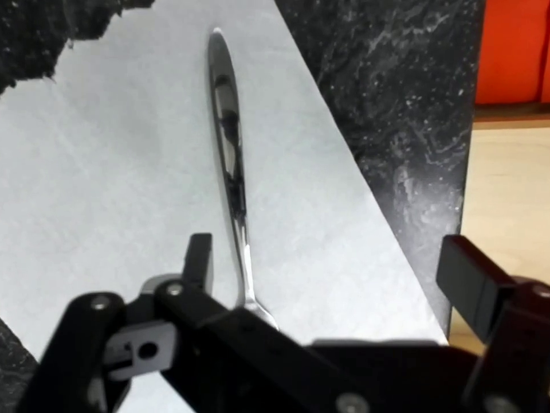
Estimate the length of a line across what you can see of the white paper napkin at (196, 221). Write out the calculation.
Physical size ≈ 19.4 cm
Opposite edges: (5, 320), (345, 145)
Size in pixels = sqrt((345 - 5)^2 + (320 - 145)^2) = 382 px
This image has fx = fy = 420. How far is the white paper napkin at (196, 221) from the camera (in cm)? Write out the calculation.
Depth = focal length * physical size / size in pixels = 420 * 19.4 / 382 = 21.3 cm
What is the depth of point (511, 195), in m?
0.365
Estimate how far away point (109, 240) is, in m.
0.207
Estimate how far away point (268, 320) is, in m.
0.219
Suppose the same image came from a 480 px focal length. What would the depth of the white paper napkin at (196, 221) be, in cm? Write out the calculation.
Depth = focal length * physical size / size in pixels = 480 * 19.4 / 382 = 24.4 cm
